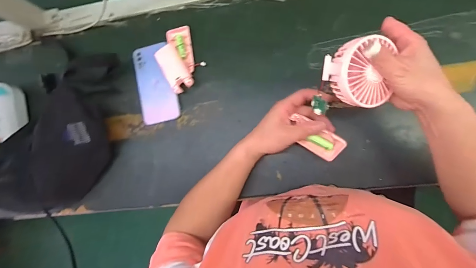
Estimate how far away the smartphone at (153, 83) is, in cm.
50.7
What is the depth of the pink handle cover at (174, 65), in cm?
48.9
